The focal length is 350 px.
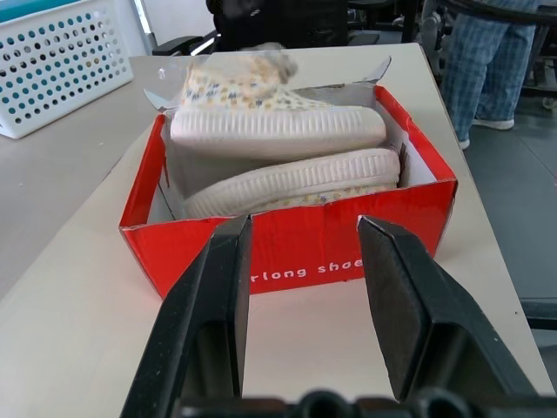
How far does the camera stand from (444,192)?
190mm

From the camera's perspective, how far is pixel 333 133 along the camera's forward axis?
0.250 m

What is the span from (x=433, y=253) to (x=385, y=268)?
0.163m

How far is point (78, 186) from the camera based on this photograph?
37.1cm

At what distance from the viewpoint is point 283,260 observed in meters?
0.217

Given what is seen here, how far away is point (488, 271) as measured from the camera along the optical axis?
0.233 m

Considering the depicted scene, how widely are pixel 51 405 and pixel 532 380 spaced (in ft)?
0.880

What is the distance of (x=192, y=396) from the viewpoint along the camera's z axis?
0.061m

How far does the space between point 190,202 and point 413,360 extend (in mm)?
203

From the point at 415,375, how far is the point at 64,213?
0.361 m

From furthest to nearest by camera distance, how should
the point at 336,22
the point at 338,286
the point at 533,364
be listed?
the point at 336,22, the point at 338,286, the point at 533,364

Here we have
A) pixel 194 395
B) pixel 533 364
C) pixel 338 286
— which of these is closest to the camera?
pixel 194 395

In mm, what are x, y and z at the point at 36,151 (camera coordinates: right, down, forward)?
(-313, -75, 444)

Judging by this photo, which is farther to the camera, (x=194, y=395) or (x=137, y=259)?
(x=137, y=259)

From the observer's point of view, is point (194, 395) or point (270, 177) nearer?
point (194, 395)

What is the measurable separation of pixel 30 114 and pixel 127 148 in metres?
0.177

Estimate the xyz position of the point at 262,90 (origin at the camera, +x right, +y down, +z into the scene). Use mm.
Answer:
(-12, -92, 266)

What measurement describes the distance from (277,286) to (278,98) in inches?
5.51

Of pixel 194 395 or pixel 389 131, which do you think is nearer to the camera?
pixel 194 395

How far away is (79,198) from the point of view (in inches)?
13.93

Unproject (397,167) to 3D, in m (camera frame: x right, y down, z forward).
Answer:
(0.084, -0.030, 0.243)

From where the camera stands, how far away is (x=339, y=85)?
0.298m

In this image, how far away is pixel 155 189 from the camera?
0.790ft
